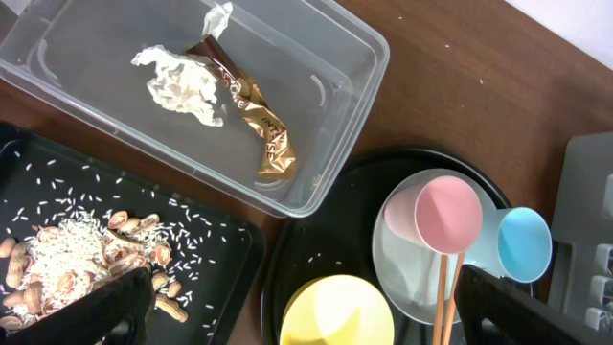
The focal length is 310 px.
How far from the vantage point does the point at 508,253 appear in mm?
344

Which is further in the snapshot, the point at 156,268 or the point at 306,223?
the point at 306,223

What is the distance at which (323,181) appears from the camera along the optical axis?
261mm

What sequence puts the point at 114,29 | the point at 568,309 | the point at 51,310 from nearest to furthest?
1. the point at 51,310
2. the point at 114,29
3. the point at 568,309

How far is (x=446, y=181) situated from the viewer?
0.313m

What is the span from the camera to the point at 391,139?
401 mm

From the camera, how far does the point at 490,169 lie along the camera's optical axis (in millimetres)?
439

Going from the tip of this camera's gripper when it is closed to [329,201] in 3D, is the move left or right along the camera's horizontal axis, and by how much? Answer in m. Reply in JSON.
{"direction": "right", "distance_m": 0.028}

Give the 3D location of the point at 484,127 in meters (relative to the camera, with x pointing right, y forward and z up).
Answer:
(0.254, 0.443, 0.065)

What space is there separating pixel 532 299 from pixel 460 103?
1.378 ft

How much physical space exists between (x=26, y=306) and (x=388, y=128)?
41.7 centimetres

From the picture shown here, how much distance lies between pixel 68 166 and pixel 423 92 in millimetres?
422

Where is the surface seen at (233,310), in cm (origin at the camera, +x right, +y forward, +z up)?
(-7.7, 32.4, -14.3)

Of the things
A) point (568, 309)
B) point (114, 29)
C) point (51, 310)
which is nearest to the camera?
point (51, 310)

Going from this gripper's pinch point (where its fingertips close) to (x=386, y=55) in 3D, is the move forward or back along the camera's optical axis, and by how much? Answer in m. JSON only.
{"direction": "forward", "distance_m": 0.189}

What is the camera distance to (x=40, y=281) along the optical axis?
0.280 m

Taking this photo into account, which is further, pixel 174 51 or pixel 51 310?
pixel 174 51

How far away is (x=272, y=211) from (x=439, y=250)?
174 millimetres

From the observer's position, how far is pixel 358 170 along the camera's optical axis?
1.240ft

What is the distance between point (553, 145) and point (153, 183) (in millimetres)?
565

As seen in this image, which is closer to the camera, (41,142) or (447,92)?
(41,142)

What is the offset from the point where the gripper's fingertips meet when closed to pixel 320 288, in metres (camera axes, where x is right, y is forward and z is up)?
(0.016, 0.246, -0.093)

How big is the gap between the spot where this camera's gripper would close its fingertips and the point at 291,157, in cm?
23.9

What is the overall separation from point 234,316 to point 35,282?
0.599 ft

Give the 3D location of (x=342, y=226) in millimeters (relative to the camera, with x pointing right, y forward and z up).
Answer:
(42, 366, -63)

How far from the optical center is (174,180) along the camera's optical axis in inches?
12.78

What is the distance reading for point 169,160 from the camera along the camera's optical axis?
0.323 meters
